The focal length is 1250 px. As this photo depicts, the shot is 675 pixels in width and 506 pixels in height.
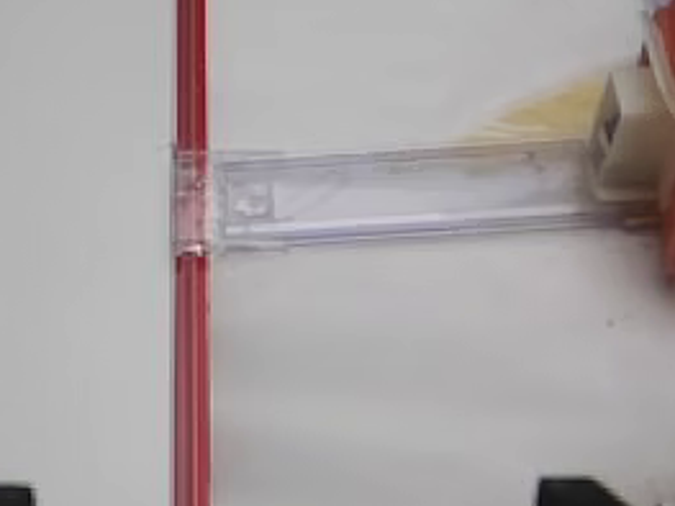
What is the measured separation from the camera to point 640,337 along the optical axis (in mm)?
341

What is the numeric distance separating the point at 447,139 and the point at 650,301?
76mm

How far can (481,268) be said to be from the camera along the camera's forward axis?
0.352 metres

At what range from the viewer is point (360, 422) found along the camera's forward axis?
1.075ft

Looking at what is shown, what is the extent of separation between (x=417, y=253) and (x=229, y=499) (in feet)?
0.290

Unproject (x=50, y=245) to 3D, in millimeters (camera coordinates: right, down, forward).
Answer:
(-81, -2, 352)

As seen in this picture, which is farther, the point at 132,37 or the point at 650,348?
the point at 132,37

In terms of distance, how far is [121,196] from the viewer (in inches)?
14.23

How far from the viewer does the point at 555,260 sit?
35.3 centimetres

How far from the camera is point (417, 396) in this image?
33.2cm

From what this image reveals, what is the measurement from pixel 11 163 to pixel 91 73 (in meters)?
0.039

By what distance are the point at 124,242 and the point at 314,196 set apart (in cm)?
5.6

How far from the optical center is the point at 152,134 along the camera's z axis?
37.3cm

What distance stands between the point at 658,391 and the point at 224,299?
0.387 feet

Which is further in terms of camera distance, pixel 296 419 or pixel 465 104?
pixel 465 104

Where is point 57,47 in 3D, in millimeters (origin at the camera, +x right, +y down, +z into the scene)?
(-87, -64, 389)

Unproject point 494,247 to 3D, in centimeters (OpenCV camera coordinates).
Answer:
(4.4, -0.1, 35.5)

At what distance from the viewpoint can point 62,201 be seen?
360mm

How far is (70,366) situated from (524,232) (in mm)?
132

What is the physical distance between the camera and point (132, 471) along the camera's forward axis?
0.319 metres
